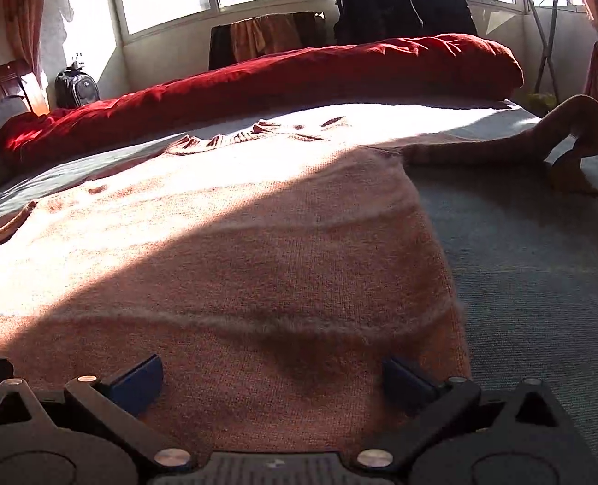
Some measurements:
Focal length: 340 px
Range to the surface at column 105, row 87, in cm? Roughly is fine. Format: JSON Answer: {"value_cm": 204}
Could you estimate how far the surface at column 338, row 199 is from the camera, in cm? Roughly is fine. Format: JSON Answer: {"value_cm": 26}
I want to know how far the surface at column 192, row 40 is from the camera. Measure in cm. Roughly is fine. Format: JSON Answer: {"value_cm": 216}
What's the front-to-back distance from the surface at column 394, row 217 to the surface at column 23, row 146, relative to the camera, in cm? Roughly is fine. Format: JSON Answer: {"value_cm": 67}
